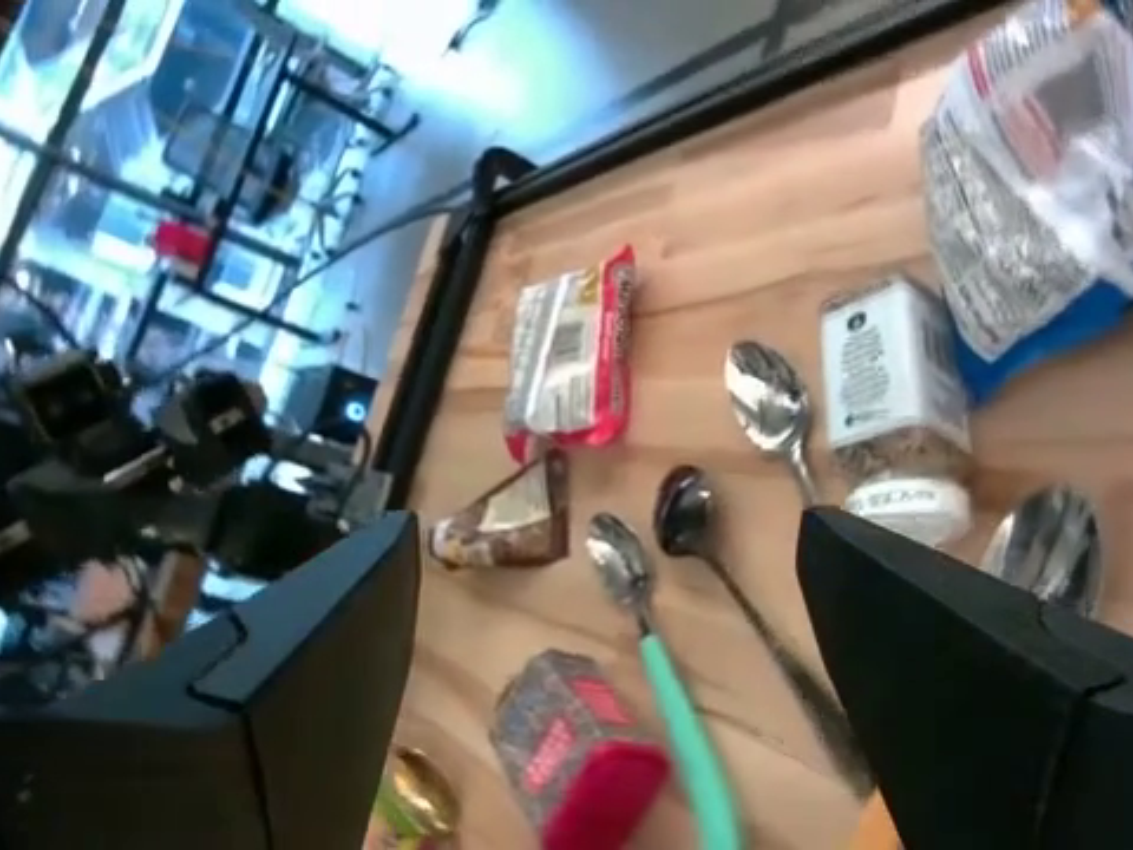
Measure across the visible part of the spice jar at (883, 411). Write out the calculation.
Real span ≈ 5.2 cm
Opposite edges: (826, 416), (967, 405)
Apparent span = √((967 − 826)² + (416 − 405)²) = 141 px
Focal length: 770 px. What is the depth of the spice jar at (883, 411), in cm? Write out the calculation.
Depth = focal length × real span ÷ apparent span = 770 × 5.2 ÷ 141 = 28.4 cm
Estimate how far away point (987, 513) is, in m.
0.291
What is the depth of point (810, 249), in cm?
41.5
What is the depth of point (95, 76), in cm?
401.0
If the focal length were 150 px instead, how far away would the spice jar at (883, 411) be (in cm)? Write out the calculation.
Depth = focal length × real span ÷ apparent span = 150 × 5.2 ÷ 141 = 5.5 cm
